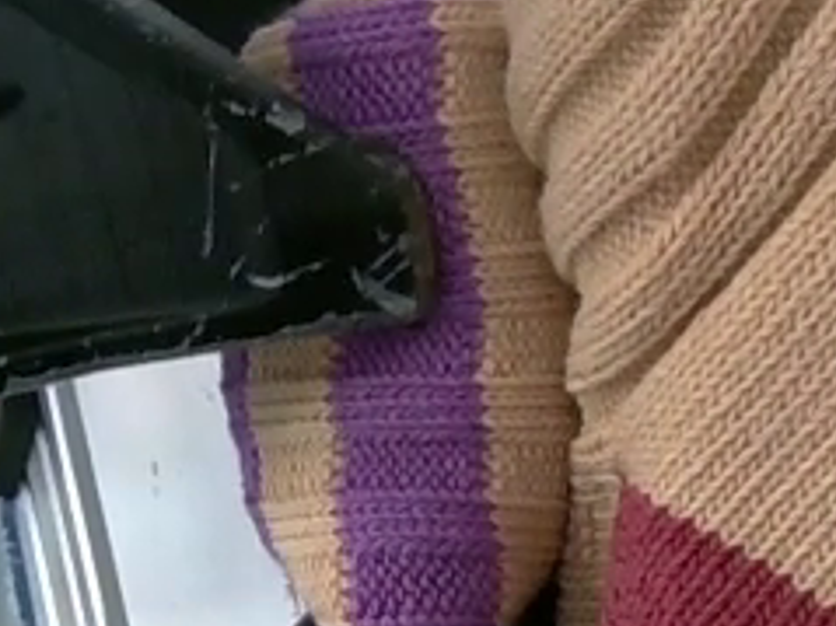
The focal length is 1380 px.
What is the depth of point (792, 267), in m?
0.102
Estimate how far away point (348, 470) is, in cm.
12.1
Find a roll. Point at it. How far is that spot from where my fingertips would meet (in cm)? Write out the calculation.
Where the fingertips would meet: at (434, 625), depth ≈ 14.9 cm
Roll: at (404, 428), depth ≈ 11.8 cm
Forward = object depth - fingertip depth = 11.8 - 14.9 = -3.1 cm
Right of the fingertips ≈ -0.2 cm
Down from the fingertips ≈ -2.1 cm
Distance = sqrt(forward^2 + right^2 + down^2) = sqrt((-3.1)^2 + (-0.2)^2 + (-2.1)^2) = 3.7 cm
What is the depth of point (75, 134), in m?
0.104
